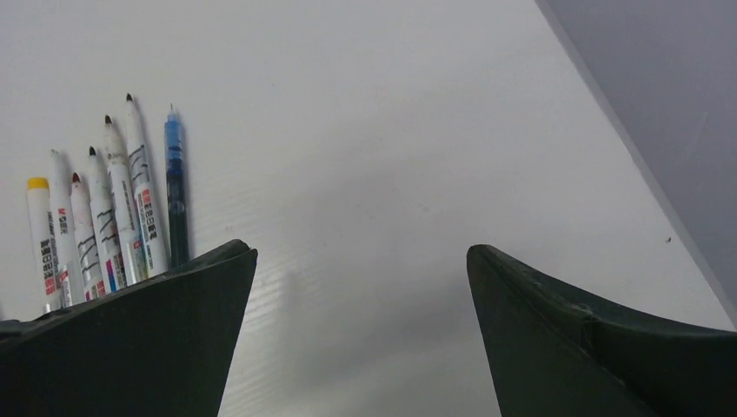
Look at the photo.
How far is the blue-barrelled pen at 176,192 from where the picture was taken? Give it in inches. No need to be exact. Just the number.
8

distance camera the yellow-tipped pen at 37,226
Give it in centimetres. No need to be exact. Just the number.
20

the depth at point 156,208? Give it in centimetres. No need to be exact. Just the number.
22

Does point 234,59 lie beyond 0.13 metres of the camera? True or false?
true

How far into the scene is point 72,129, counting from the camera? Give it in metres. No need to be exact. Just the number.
0.23

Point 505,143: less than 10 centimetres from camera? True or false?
false

